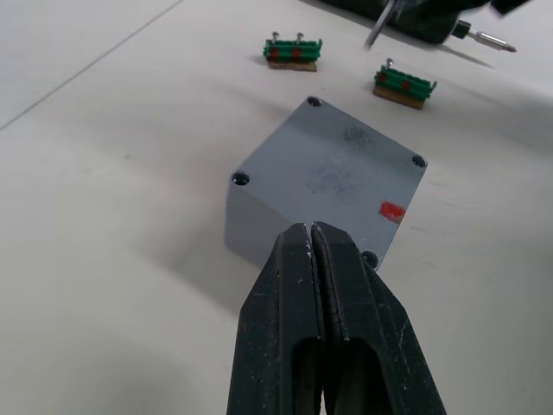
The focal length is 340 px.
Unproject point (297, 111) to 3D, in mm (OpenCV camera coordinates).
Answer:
(11, -50, 177)

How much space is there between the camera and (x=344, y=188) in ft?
0.499

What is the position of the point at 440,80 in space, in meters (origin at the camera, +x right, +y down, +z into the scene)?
(0.155, -0.119, 0.319)

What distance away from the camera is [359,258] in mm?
72

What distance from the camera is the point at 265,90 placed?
264 mm

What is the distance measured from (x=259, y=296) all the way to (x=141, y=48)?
26.6 cm

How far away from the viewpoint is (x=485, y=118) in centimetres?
30.0

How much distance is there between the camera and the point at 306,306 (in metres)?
0.062

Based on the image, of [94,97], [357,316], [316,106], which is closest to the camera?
[357,316]

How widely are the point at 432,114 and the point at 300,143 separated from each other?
181mm

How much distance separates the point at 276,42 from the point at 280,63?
1.6cm

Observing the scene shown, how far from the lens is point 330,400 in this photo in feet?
0.207

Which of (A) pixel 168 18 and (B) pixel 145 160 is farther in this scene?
(A) pixel 168 18

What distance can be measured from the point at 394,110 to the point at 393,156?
12.9cm

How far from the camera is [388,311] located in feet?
0.205

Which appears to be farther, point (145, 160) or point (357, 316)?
point (145, 160)

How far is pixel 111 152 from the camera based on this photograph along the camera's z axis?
0.678 feet
